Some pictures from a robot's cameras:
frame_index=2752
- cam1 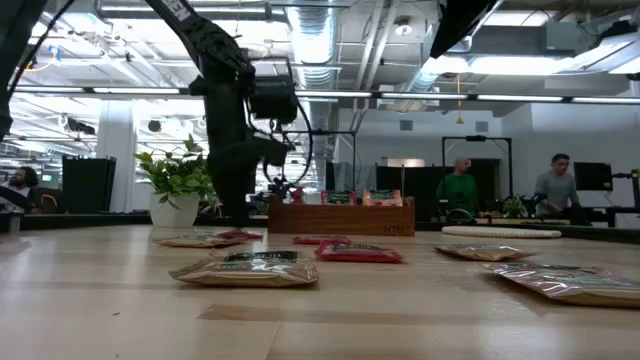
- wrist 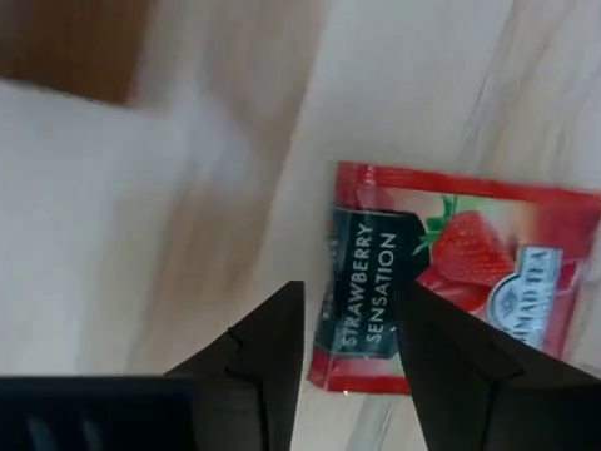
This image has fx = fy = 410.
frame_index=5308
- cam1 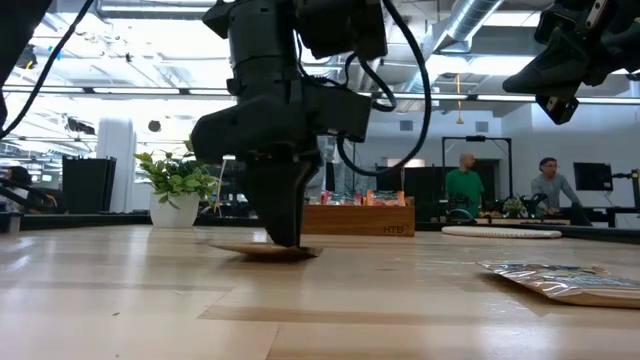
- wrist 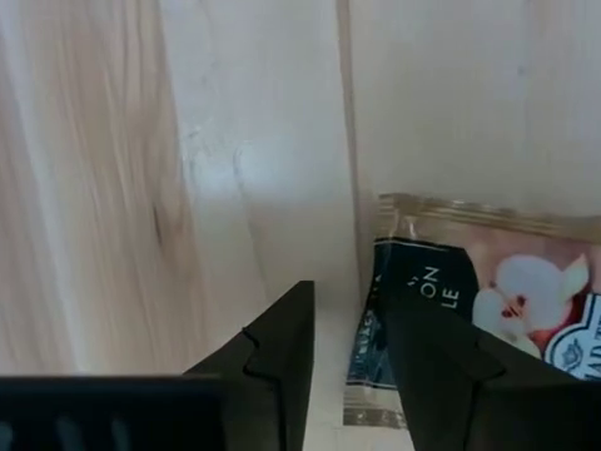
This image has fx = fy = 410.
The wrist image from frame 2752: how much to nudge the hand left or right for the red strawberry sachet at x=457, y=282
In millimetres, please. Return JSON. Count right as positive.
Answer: {"right_mm": 28}
